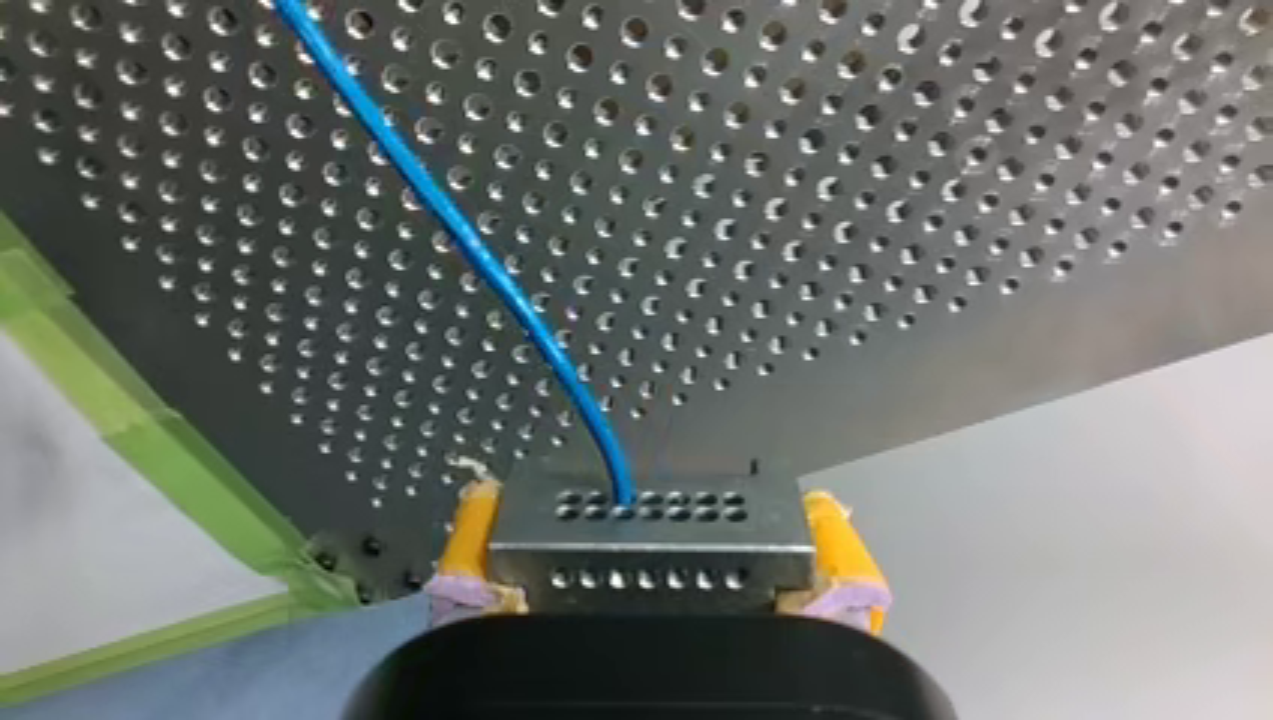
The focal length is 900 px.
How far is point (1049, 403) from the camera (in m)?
0.394
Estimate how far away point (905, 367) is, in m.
0.383
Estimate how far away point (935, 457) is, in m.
0.417
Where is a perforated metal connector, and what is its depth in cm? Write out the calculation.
Pixel: (647, 556)
Opposite edges: (493, 531), (809, 531)
Size in pixels = 809 - 493 = 316 px
True size ≈ 4.0 cm
Distance = focal length · true size / size in pixels = 900 · 4.0 / 316 = 11.4 cm
